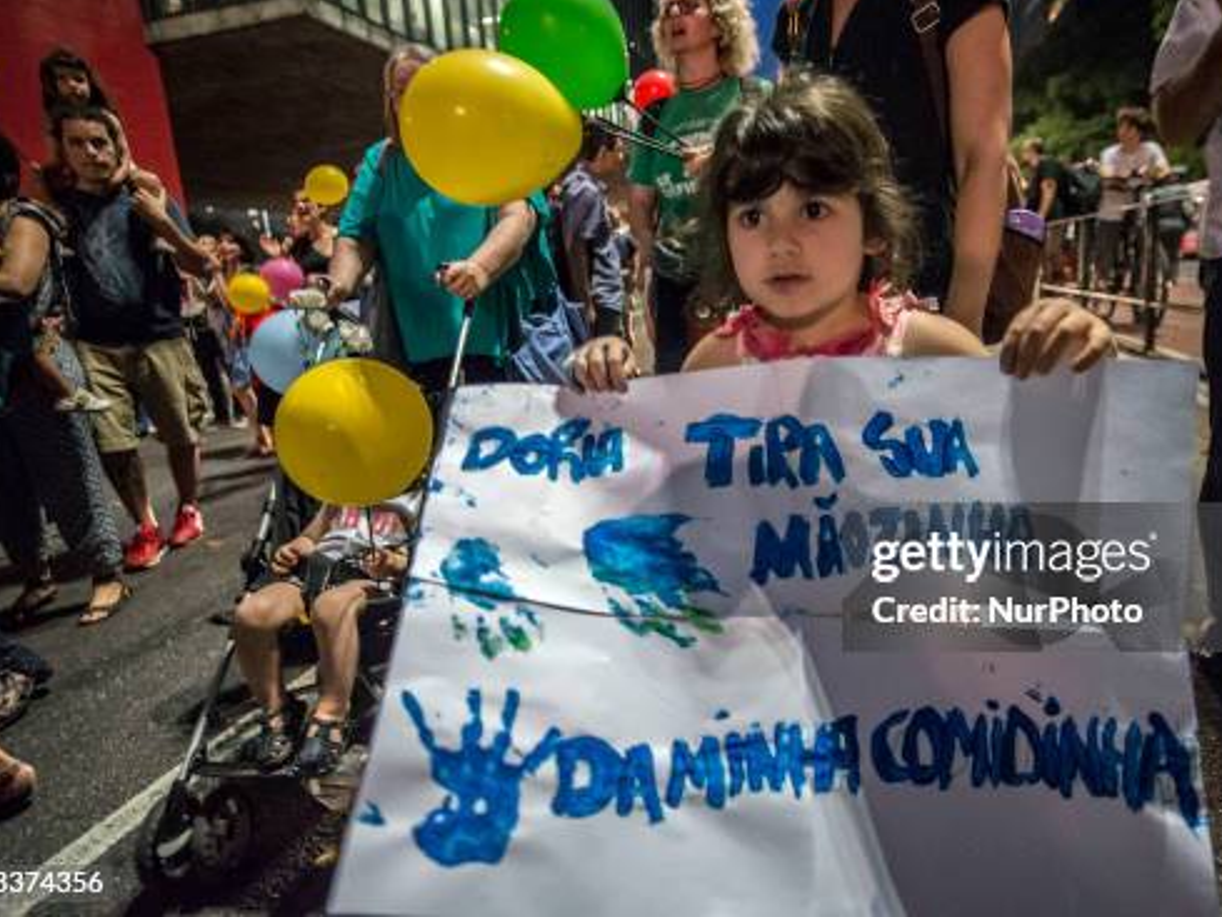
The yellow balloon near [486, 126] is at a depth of 1192 millimeters.
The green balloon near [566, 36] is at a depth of 1584 millimeters.
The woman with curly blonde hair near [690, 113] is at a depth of 1893 millimeters.
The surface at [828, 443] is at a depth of 918 millimeters.
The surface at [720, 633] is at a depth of 877 millimeters.
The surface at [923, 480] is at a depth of 903 millimeters.
